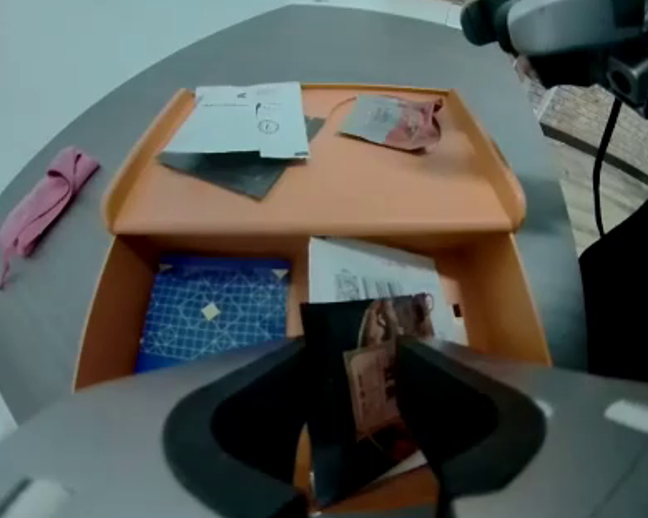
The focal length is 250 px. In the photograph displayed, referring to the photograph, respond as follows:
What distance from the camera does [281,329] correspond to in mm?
157

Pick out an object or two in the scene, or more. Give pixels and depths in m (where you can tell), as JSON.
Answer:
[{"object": "dark packet", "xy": [343, 336]}, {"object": "tray", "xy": [328, 193], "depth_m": 0.130}]

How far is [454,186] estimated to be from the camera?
12.8 centimetres

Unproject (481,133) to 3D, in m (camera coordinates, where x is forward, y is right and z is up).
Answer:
(0.132, 0.102, 0.080)

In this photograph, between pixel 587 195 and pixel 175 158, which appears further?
pixel 587 195

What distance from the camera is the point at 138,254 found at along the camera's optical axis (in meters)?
0.15

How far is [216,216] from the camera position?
127mm

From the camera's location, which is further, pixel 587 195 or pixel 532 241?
pixel 587 195

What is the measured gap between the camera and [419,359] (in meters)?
0.08

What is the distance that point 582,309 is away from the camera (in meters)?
0.15

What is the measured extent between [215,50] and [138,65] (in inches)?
6.77

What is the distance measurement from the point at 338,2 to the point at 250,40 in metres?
0.54

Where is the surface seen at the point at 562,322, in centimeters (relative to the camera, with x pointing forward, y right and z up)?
(15.3, 18.8, -6.0)

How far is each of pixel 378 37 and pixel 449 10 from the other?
71.3 cm

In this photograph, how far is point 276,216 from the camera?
0.411 feet

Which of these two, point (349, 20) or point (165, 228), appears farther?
point (349, 20)

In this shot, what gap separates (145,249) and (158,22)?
0.59 metres

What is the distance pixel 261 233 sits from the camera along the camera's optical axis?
0.417ft
